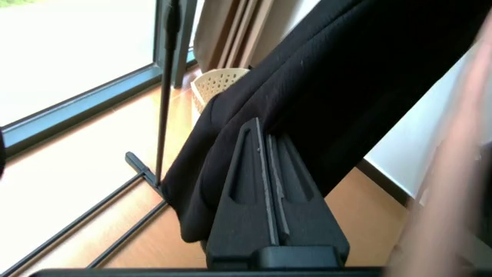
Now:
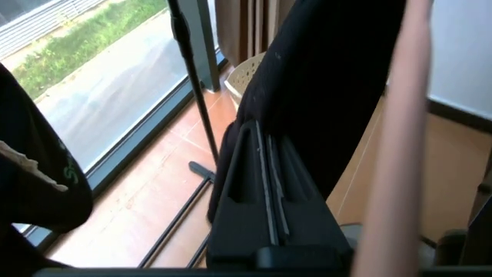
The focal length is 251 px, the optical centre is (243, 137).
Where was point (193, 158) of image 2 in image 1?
[132, 149]
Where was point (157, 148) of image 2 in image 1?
[94, 127]
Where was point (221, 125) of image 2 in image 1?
[171, 122]
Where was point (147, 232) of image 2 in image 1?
[52, 218]
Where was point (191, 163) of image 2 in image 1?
[128, 153]
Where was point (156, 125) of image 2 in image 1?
[101, 102]
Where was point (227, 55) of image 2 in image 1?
[199, 56]
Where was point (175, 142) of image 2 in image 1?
[117, 126]
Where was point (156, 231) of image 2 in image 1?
[64, 219]
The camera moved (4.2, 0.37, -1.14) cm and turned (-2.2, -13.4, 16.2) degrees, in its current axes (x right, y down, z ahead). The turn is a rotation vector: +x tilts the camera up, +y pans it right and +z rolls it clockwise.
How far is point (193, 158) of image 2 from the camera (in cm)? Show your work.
Same point in image 1: (132, 149)
Lens distortion: small
Without the rotation = (132, 149) rotated by (2.2, 13.4, -16.2) degrees = (202, 159)
Shift in x = 202 − 193 = 9 px, too small to triangulate
Depth ≈ 119.9 cm
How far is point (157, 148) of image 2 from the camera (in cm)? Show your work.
Same point in image 1: (94, 127)
Lens distortion: small
Without the rotation = (94, 127) rotated by (2.2, 13.4, -16.2) degrees = (166, 149)
Shift in x = 166 − 157 = 9 px, too small to triangulate
Depth ≈ 123.6 cm
